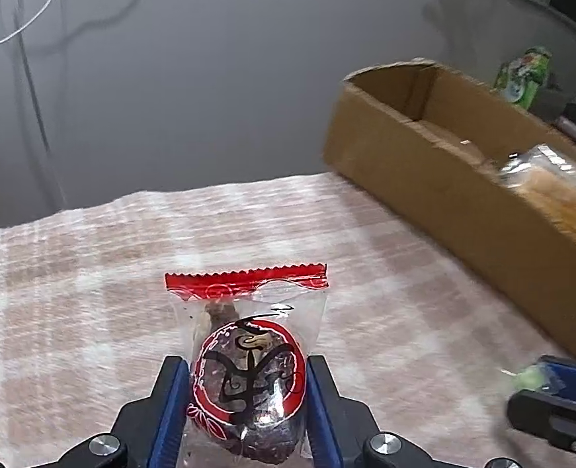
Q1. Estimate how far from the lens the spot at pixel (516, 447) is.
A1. 147 millimetres

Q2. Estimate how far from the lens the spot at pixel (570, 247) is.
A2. 168 millimetres

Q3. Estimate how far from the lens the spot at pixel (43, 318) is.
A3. 148 millimetres

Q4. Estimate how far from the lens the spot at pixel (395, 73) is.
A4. 292 millimetres

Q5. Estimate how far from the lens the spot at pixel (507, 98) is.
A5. 828 millimetres

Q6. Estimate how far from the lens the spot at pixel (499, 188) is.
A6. 185 millimetres

